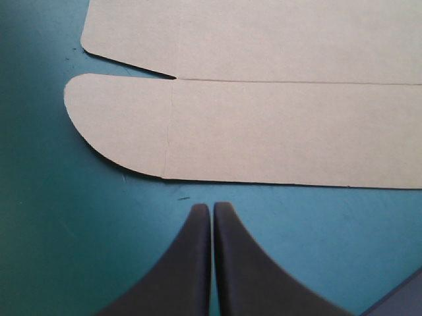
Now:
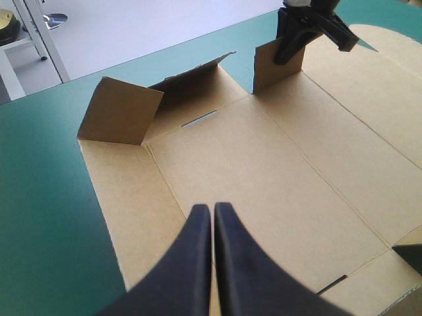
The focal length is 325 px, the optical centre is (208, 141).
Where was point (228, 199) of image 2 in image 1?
[199, 35]
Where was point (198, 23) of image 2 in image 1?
out of view
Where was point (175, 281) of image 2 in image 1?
on the gripper
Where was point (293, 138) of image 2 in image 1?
out of view
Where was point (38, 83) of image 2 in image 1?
out of view
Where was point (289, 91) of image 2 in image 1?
out of view
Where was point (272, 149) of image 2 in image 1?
out of view
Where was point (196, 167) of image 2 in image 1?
out of view
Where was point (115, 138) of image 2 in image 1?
out of view
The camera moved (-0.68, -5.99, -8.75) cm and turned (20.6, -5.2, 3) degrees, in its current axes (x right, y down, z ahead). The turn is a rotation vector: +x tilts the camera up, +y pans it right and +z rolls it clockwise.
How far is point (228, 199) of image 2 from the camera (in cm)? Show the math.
In image 1: (199, 35)
Lens distortion: small
Corrected for the turn = (199, 35) rotated by (-20.6, 5.2, -3) degrees = (226, 155)
Disparity in y = 155 - 199 = -44 px
Pixels from centre = 155 - 141 = 14 px
Depth = (focal length × move down - pixels from centre × move ahead) / disparity = (325 × (-5.99) - 14 × (-8.75)) / (-44) = (-1946.75 - (-122.5)) / (-44) = -1824.25 / (-44) = 41.5 cm
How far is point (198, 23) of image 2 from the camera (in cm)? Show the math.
In image 1: out of view, so can't triangulate
Depth by eye ≈ 291.7 cm
